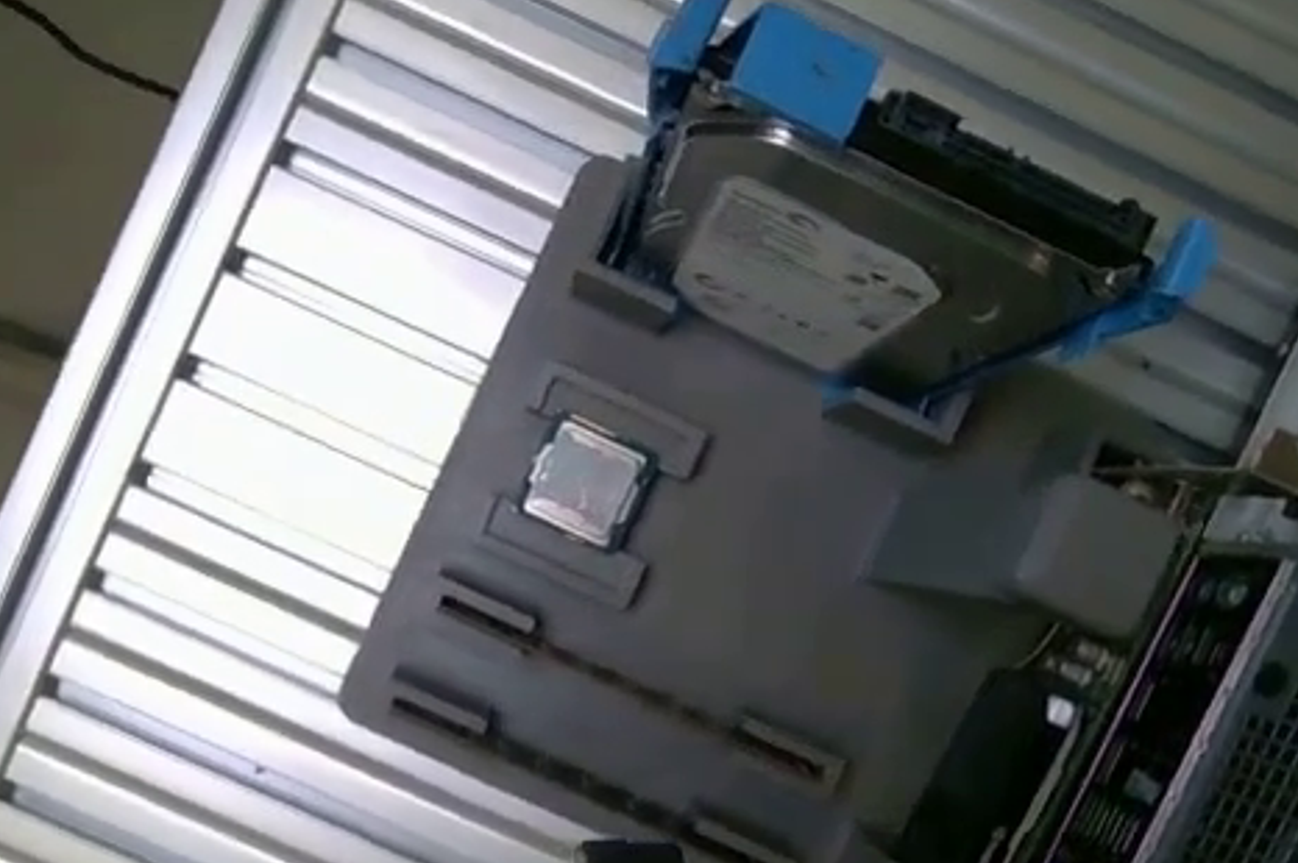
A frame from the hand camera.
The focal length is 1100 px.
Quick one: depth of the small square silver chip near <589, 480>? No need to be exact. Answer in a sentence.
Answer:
Seen from the camera, the small square silver chip near <589, 480> lies at a depth of 35 centimeters.
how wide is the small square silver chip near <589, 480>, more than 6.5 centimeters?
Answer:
No
